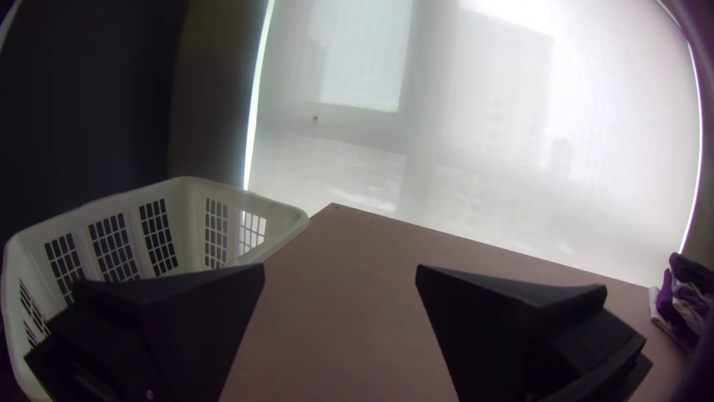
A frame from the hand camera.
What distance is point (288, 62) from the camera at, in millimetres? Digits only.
698

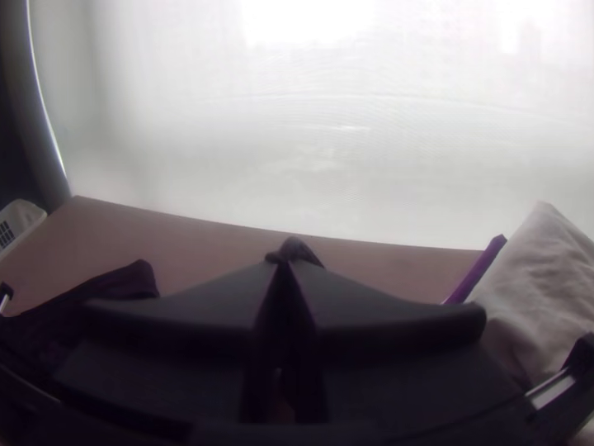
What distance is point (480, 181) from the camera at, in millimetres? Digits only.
462

